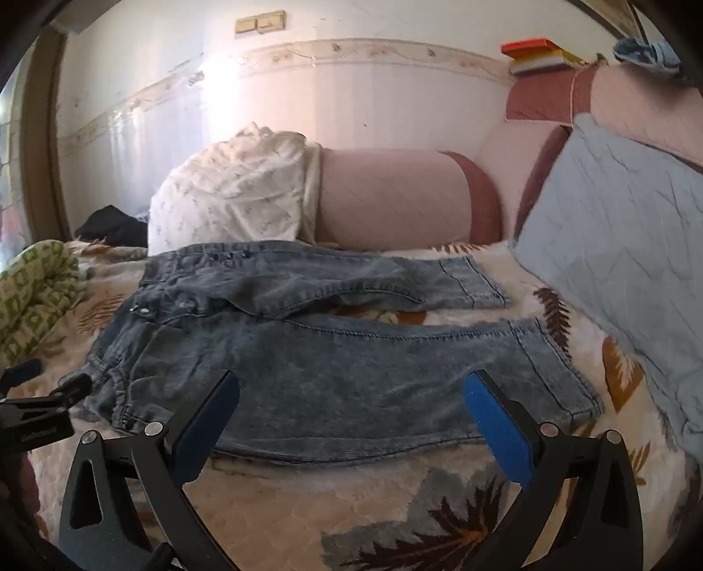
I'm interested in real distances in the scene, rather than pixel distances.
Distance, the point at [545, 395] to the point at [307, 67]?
91.3 cm
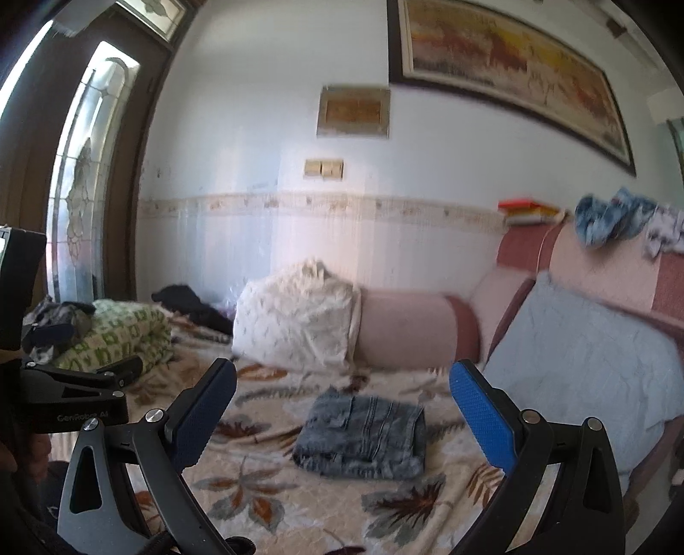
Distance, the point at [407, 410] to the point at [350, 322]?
36.7 cm
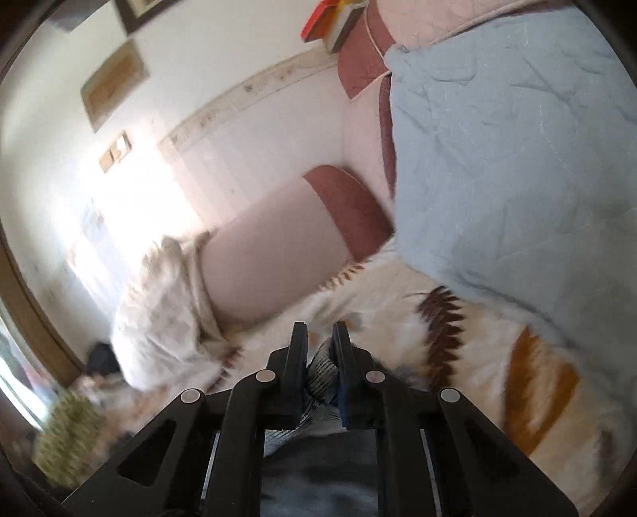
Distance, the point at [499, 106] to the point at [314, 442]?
37.6 cm
